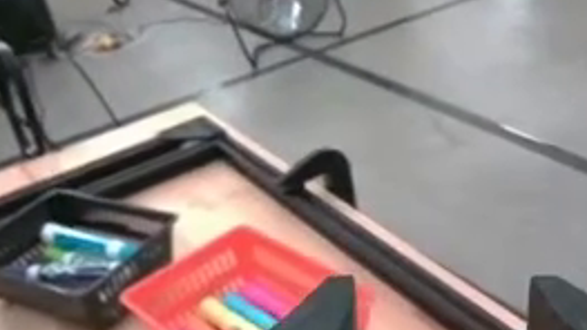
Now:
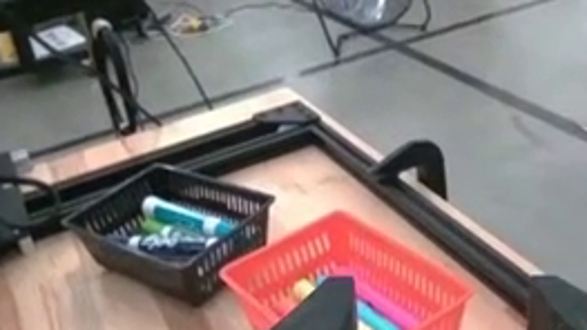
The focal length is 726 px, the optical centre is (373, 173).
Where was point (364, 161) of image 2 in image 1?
[271, 173]
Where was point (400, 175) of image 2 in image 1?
[306, 184]
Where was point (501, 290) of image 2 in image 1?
[409, 294]
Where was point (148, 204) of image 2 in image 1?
[47, 231]
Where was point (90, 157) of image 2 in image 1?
out of view
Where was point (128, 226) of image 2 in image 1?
[27, 255]
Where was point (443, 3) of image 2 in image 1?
[358, 9]
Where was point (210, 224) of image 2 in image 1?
[114, 247]
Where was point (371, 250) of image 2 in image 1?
[276, 263]
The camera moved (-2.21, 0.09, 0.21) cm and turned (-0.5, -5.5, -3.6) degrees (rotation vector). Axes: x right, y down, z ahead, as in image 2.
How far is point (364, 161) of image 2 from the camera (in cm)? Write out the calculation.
Same point in image 1: (271, 173)
Lens distortion: small
Corrected for the turn = (271, 173) rotated by (0.5, 5.5, 3.6) degrees = (342, 163)
Parallax in x = 342 - 364 = -22 px
Pixels from centre = 342 - 373 = -31 px
Depth = (focal length × move right - pixels from centre × move ahead) / parallax = (726 × (-2.21) - (-31) × 0.21) / (-22) = (-1604.46 - (-6.51)) / (-22) = -1597.95 / (-22) = 72.6 cm
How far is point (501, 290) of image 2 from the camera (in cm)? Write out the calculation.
Same point in image 1: (409, 294)
Lens distortion: small
Corrected for the turn = (409, 294) rotated by (0.5, 5.5, 3.6) degrees = (472, 293)
Parallax in x = 472 - 501 = -29 px
Pixels from centre = 472 - 373 = 99 px
Depth = (focal length × move right - pixels from centre × move ahead) / parallax = (726 × (-2.21) - 99 × 0.21) / (-29) = (-1604.46 - 20.79) / (-29) = -1625.25 / (-29) = 56.0 cm
